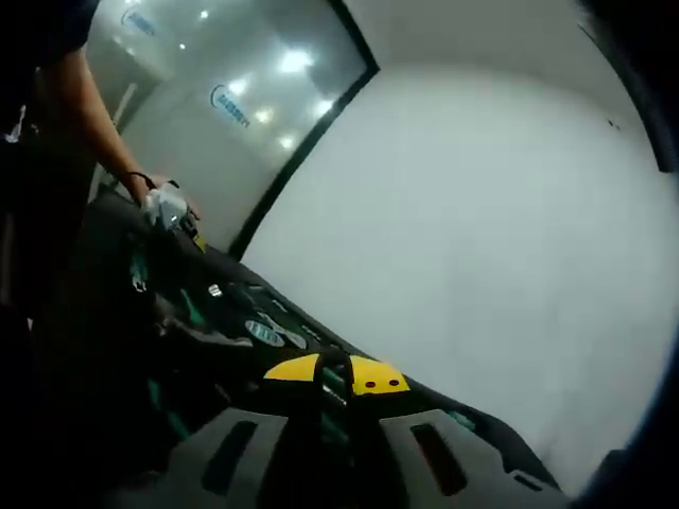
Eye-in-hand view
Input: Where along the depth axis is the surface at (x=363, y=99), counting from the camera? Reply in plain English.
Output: Measured from the camera, the surface at (x=363, y=99) is 107.1 cm away.
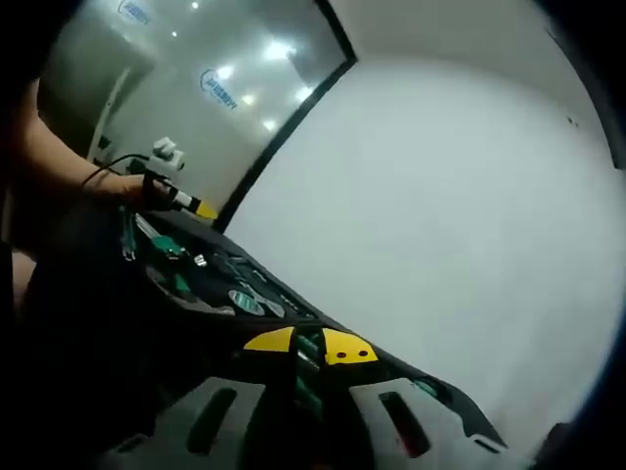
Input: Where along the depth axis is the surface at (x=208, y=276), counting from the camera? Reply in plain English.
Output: Measured from the camera, the surface at (x=208, y=276) is 25.8 cm away.
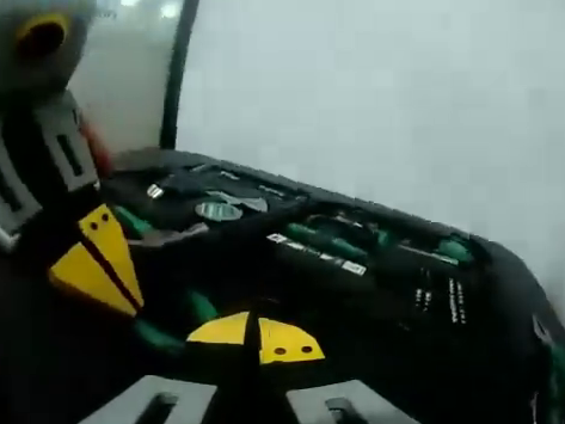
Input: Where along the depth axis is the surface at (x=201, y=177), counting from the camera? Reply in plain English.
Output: Measured from the camera, the surface at (x=201, y=177) is 41.7 cm away.
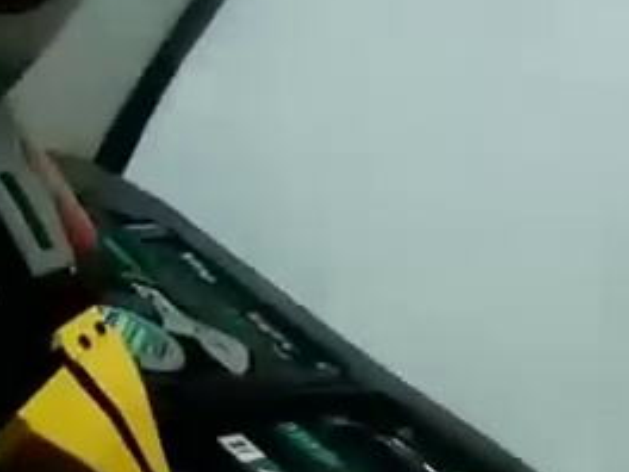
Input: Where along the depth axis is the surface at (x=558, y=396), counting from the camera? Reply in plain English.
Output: Measured from the camera, the surface at (x=558, y=396) is 50.5 cm away.
